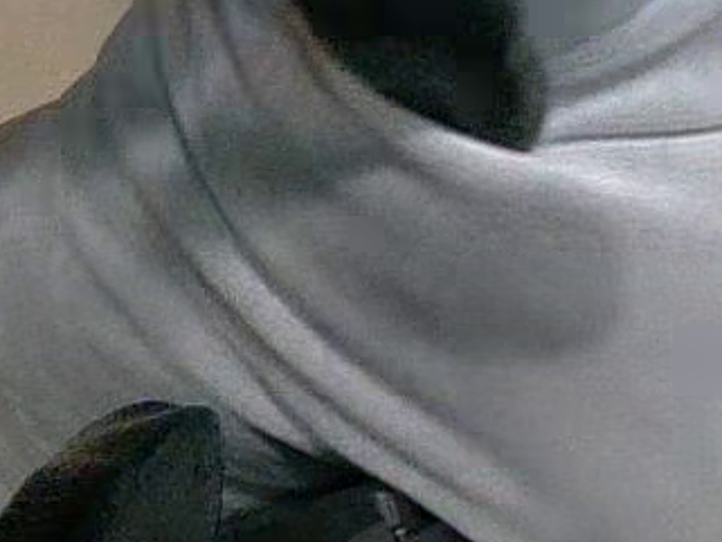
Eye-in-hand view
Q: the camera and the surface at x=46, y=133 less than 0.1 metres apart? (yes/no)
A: no
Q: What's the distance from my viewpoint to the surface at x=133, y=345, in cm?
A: 21.6 centimetres
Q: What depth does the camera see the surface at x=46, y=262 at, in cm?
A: 22.8 centimetres
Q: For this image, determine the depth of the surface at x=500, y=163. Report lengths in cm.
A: 14.0 centimetres
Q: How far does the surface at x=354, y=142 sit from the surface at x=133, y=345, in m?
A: 0.090 metres
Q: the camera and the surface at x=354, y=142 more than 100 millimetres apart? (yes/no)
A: yes
